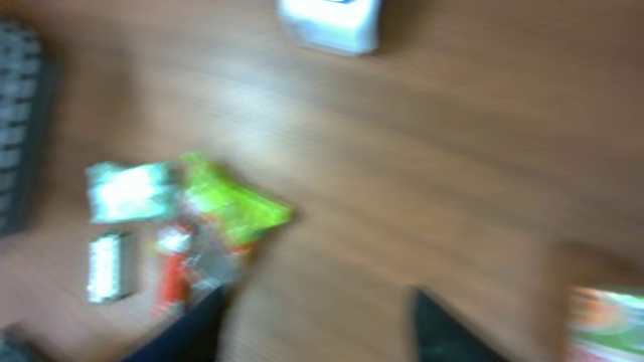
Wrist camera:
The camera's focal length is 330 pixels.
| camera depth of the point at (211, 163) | 43 cm |
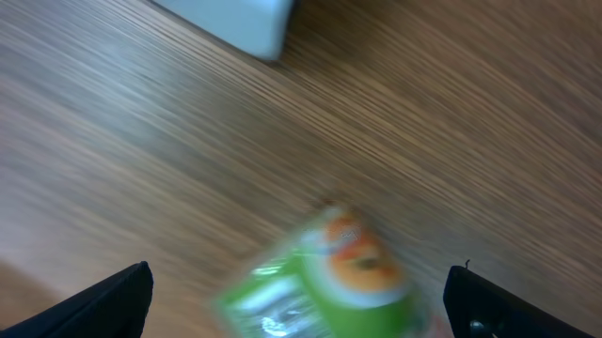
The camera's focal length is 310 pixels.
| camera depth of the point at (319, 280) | 16 cm |
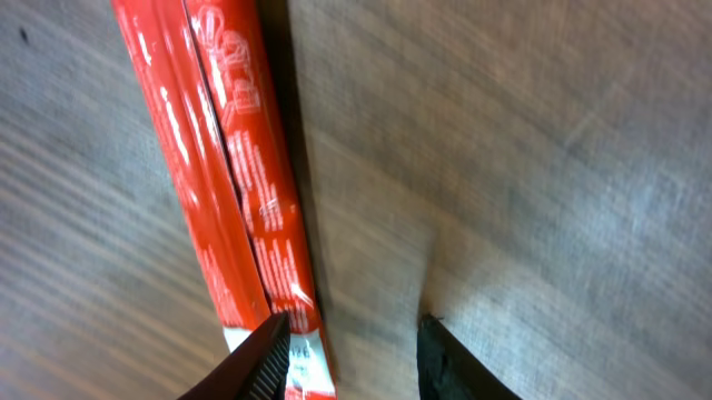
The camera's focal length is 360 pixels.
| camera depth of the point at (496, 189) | 8 cm |
